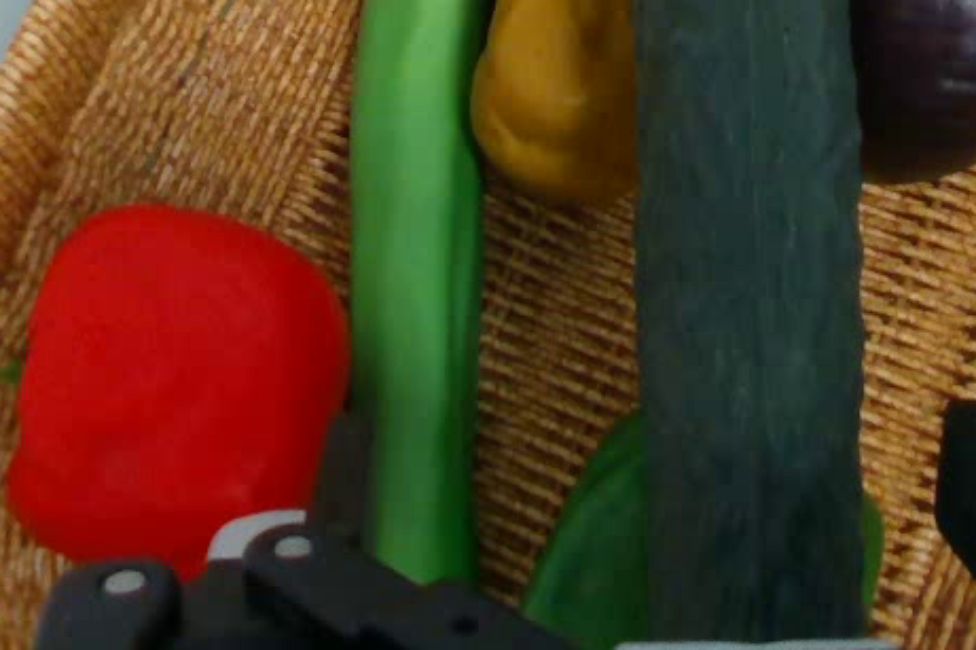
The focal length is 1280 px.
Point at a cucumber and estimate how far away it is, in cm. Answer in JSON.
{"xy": [748, 123], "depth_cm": 21.7}
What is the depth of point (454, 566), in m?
0.28
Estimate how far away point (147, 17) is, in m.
0.29
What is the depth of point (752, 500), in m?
0.20
